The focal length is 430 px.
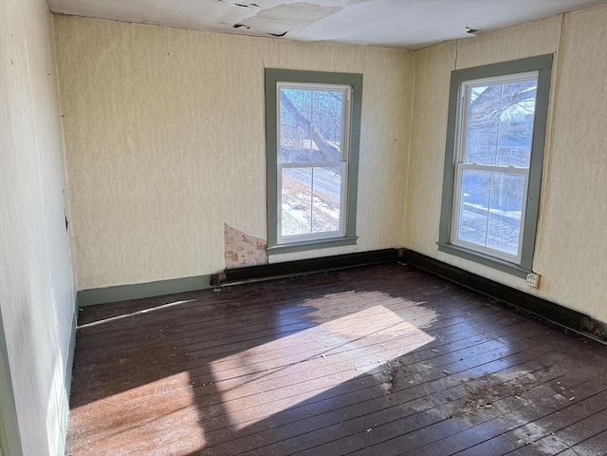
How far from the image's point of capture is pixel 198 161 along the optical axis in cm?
400

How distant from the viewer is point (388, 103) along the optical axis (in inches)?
189

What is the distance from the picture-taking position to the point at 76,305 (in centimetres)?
351

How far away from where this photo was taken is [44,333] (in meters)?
1.82

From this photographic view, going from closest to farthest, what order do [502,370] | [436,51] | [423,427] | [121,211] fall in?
[423,427] < [502,370] < [121,211] < [436,51]

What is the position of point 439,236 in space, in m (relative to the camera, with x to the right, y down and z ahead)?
(1.46, 0.09, 4.67)

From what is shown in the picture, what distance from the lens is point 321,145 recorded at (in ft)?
14.9

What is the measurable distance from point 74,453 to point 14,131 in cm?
150

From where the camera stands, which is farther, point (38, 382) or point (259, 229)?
point (259, 229)

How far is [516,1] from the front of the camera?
295 centimetres

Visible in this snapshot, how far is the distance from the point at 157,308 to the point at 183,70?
6.83 ft

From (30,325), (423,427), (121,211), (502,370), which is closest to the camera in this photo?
(30,325)

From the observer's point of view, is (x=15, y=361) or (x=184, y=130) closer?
(x=15, y=361)

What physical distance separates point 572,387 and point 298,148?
304 centimetres

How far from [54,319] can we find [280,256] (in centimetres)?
258

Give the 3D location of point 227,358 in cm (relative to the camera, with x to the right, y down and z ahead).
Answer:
(-52, 89, 296)

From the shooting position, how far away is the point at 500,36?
3.79 metres

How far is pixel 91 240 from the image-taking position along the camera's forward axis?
375cm

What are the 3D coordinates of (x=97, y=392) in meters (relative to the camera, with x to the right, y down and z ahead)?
(-1.21, 0.96, 2.54)

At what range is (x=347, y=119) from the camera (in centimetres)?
462

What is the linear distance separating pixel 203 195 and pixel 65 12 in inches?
69.6

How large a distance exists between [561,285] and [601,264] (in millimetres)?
370
